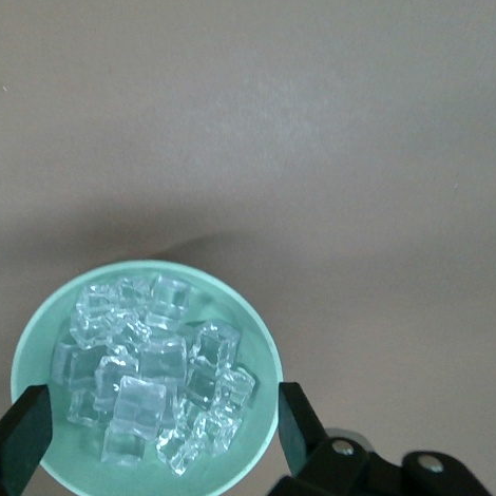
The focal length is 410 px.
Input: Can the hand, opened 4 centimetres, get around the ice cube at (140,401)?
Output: Yes.
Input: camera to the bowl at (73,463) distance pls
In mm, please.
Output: 226 millimetres.
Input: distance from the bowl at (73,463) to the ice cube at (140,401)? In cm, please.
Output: 4.9 centimetres.
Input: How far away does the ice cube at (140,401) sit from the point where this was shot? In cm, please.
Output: 24.0 centimetres.
